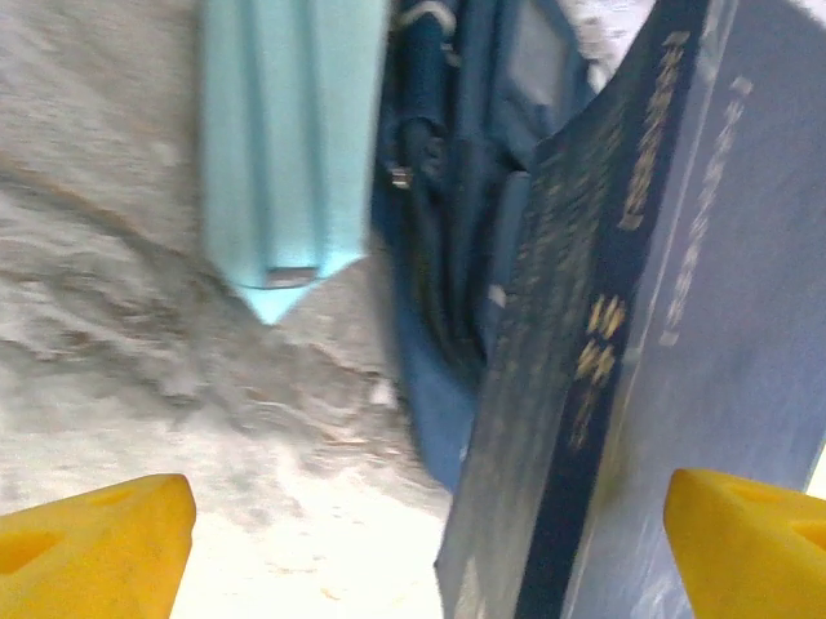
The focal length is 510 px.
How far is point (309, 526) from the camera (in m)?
0.26
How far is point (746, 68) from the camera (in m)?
0.09
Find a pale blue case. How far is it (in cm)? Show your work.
Location: (291, 143)
Endpoints: (201, 159), (371, 162)
Span in the image = sqrt((371 - 201)^2 + (162 - 159)^2) = 170 px
True span ≈ 7.5 cm
Distance from the camera = focal length * true span / span in the image = 510 * 7.5 / 170 = 22.5 cm
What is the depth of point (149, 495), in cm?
8.0
